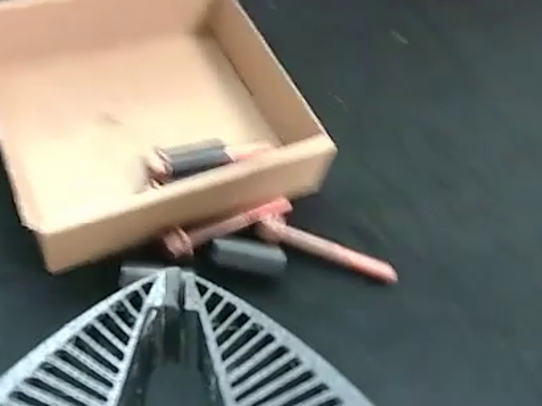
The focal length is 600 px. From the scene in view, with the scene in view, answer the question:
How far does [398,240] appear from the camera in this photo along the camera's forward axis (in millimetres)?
347

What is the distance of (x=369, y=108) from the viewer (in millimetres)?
425

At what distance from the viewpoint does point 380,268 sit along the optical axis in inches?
12.93

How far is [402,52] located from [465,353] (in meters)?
0.255

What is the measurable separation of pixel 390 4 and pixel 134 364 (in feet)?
1.555

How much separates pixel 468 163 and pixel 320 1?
0.208 metres

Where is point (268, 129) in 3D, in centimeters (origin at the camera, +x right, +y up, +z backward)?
(-0.2, 4.9, -40.0)

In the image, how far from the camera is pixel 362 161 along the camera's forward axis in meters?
0.389

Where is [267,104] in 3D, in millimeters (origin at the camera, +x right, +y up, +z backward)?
(-3, 67, -403)

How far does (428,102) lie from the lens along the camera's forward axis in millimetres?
432

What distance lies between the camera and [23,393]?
9.2 cm

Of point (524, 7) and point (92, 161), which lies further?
point (524, 7)

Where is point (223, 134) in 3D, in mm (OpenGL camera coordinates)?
(-32, 45, -394)

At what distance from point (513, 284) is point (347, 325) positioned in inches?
3.79

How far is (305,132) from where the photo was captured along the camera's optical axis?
14.58 inches

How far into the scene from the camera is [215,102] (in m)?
0.412

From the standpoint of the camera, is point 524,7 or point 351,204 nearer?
point 351,204

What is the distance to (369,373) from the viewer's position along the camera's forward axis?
29.2cm

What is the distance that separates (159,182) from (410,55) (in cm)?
23.4

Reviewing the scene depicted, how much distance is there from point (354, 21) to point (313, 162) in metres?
0.197
